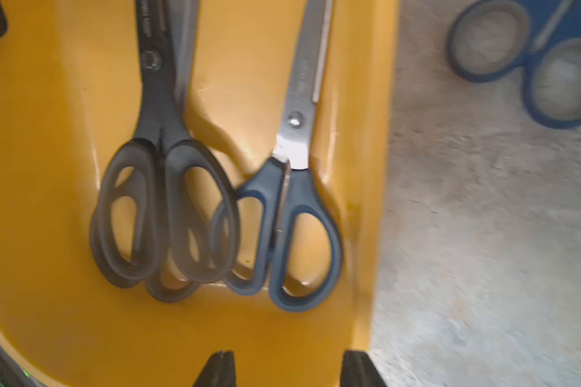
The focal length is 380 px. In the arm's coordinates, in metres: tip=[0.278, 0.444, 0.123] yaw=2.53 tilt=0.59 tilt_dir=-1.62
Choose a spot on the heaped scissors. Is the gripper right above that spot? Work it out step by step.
Heaped scissors: at (290, 159)
Going straight down, the gripper lands at: (352, 273)
Gap right in the image ≈ -0.027 m
Gap up in the image ≈ 0.047 m
Image right, in the arm's axes = (cos(yaw), sin(yaw)) = (cos(2.53), sin(2.53)) = (-0.819, 0.574)
Image up, in the arm's axes = (-sin(yaw), cos(yaw)) = (-0.574, -0.819)
Move = gap right × image right + gap up × image up = -0.027 × (-0.819, 0.574) + 0.047 × (-0.574, -0.819) = (-0.005, -0.054) m
Goal = tip + move = (0.278, 0.444) + (-0.005, -0.054) = (0.273, 0.390) m
Length of the move = √((-0.005)² + (-0.054)²) = 0.054 m
Lined up (within 0.02 m)? 0.054 ≥ 0.02, so no
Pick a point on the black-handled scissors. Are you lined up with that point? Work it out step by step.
Black-handled scissors: at (163, 153)
Going straight down, the gripper lands at: (352, 273)
Gap right in the image ≈ -0.088 m
Gap up in the image ≈ 0.049 m
Image right, in the arm's axes = (cos(yaw), sin(yaw)) = (cos(2.53), sin(2.53)) = (-0.819, 0.574)
Image up, in the arm's axes = (-sin(yaw), cos(yaw)) = (-0.574, -0.819)
Move = gap right × image right + gap up × image up = -0.088 × (-0.819, 0.574) + 0.049 × (-0.574, -0.819) = (0.044, -0.091) m
Goal = tip + move = (0.278, 0.444) + (0.044, -0.091) = (0.322, 0.353) m
Length of the move = √(0.044² + (-0.091)²) = 0.101 m
Lined up (within 0.02 m)? 0.101 ≥ 0.02, so no
